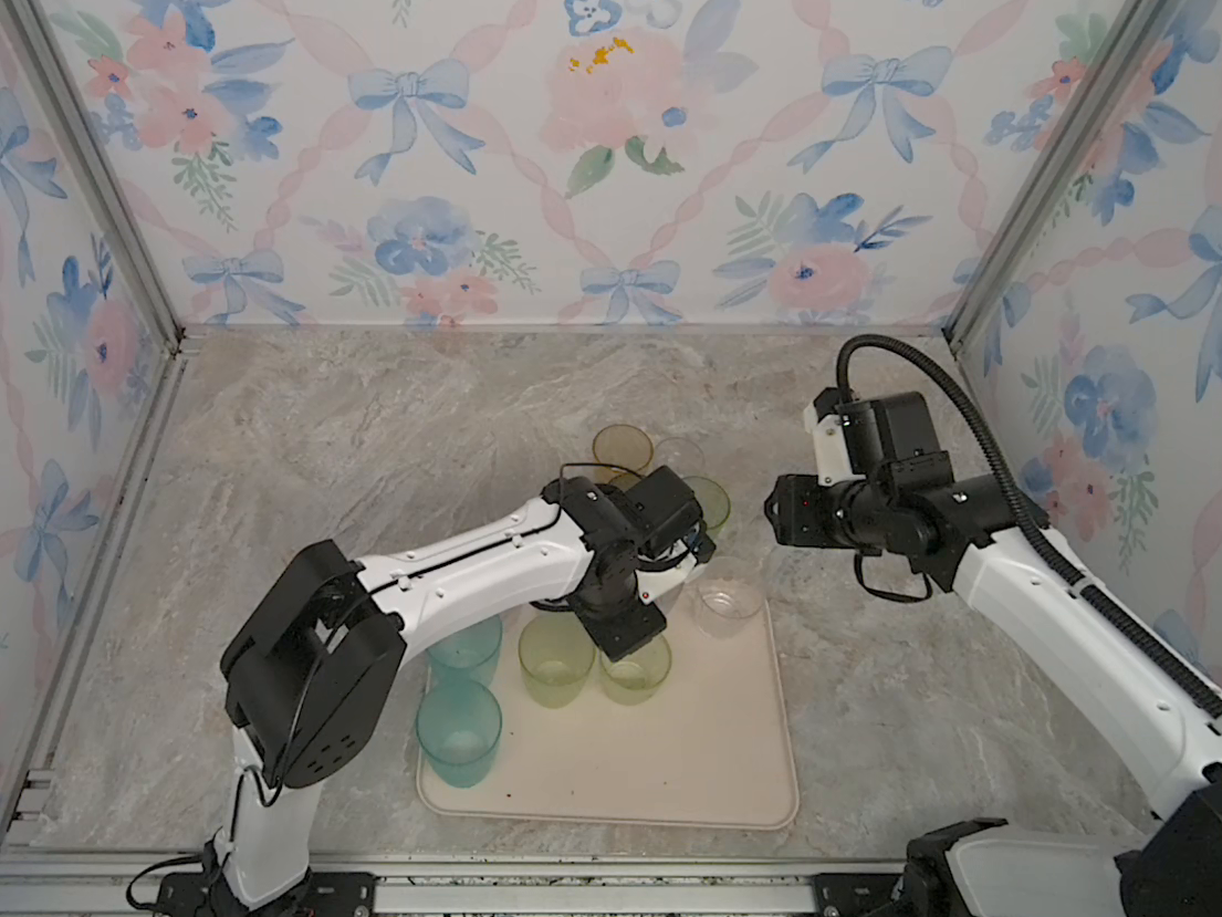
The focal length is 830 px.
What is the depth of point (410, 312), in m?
1.265
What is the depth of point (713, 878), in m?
0.792
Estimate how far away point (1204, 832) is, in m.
0.405
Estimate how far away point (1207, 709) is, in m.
0.446
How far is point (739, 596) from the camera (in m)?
0.949
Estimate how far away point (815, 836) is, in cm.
80.6
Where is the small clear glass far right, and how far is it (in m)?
(728, 591), 0.947 m
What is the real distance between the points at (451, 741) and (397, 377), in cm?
53.2
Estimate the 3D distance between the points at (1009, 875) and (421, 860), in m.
0.503
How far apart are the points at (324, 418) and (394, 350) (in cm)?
16.0
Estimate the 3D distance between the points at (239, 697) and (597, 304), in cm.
86.8
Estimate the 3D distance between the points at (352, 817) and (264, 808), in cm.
30.0
